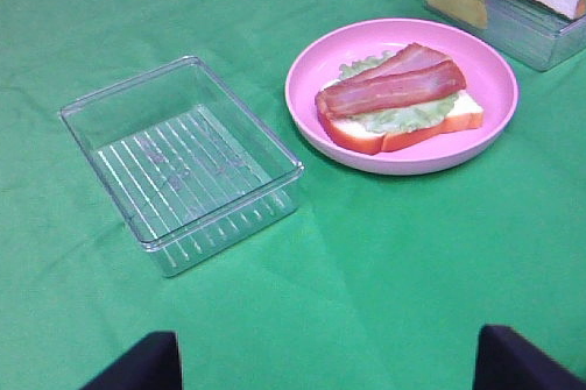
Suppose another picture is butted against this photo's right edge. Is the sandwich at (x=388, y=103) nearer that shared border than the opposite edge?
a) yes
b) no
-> a
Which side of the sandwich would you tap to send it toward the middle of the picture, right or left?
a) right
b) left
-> a
